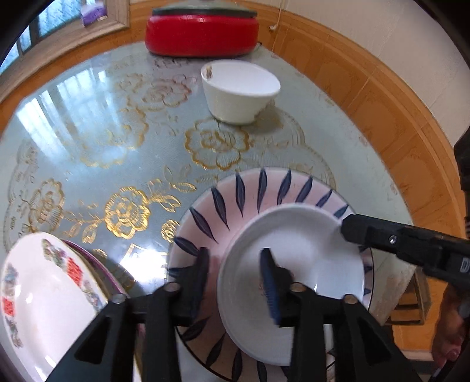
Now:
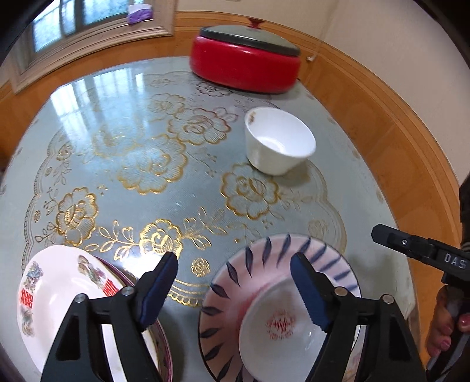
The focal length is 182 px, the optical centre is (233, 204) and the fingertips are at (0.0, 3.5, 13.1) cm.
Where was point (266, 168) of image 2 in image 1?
[231, 116]
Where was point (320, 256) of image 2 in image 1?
[309, 191]
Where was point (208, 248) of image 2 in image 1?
[177, 209]
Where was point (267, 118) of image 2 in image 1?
[225, 70]
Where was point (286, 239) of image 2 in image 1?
[260, 174]
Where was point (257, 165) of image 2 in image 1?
[221, 116]
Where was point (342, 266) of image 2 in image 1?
[338, 201]
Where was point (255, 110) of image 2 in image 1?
[212, 65]
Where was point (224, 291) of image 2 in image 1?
[195, 247]
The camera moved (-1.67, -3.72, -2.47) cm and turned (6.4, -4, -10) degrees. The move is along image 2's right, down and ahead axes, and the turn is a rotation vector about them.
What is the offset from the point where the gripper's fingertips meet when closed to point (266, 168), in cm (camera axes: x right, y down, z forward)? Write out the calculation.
In image 1: (231, 116)
Lens distortion: too large to triangulate
Depth: about 26.2 cm
Right of the camera: about 4.9 cm
Down from the camera: about -5.4 cm
From the fingertips = (right, down, depth) - fingertips = (4.9, -5.4, 26.2) - (0.0, 3.5, 13.1) = (4.9, -8.9, 13.1) cm
Between the fingers? no
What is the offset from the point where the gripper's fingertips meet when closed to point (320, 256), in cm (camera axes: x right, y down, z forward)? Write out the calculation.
In image 1: (309, 191)
Lens distortion: too large to triangulate
Depth: about 18.3 cm
Right of the camera: about 9.9 cm
Down from the camera: about 5.9 cm
From the fingertips = (right, down, depth) - fingertips = (9.9, 5.9, 18.3) - (0.0, 3.5, 13.1) = (9.9, 2.4, 5.2) cm
Between the fingers? no
